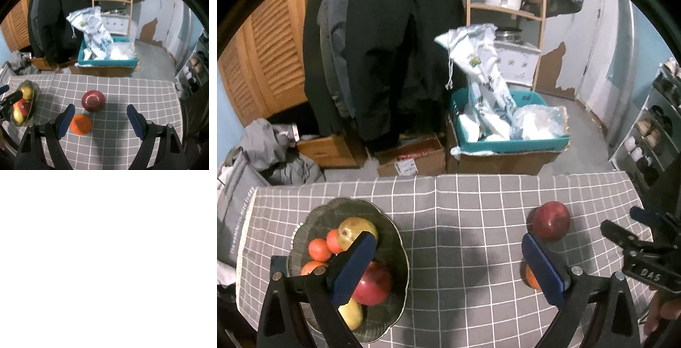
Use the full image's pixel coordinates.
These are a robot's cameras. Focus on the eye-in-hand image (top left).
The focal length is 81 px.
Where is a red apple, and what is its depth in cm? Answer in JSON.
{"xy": [93, 100], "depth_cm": 22.4}
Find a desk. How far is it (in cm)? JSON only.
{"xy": [130, 91], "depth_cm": 29.0}
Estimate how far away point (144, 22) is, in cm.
92.5
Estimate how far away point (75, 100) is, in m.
0.281
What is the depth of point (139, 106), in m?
0.268
